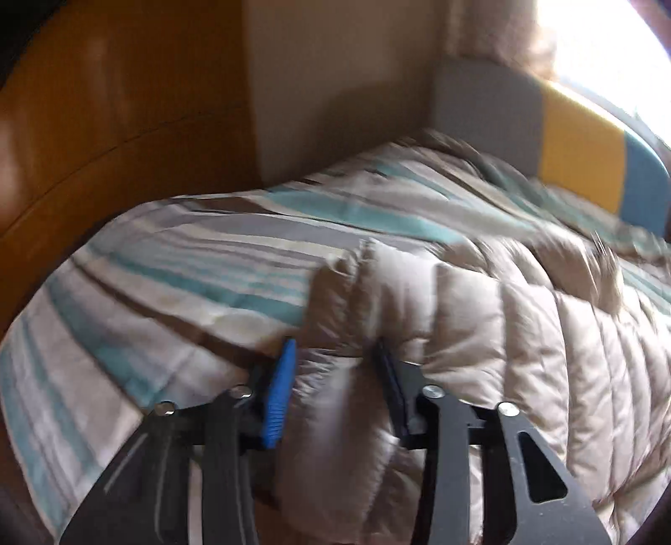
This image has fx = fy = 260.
> Could you work out the distance between the surface at (x=125, y=325) and the surface at (x=321, y=101)? Round it. Tell me briefly.
121 centimetres
> How do the surface at (x=248, y=69) and the beige quilted puffer jacket seen at (x=482, y=335) compare, which is closer to the camera? Tell me briefly.
Going with the beige quilted puffer jacket seen at (x=482, y=335).
> What's the camera's distance to the surface at (x=115, y=264)? Round it. Tell me briefly.
That's 28 centimetres.
> closer to camera: the surface at (x=136, y=214) or the surface at (x=125, y=325)? Tell me briefly.
It's the surface at (x=125, y=325).
> depth from camera for the surface at (x=375, y=428)
Round it. Tell me briefly.
The camera is 10 centimetres from the surface at (x=375, y=428).
> For my depth test, please say which of the surface at (x=216, y=373) and the surface at (x=321, y=101) is the farther object. Tell me briefly.
The surface at (x=321, y=101), by depth.
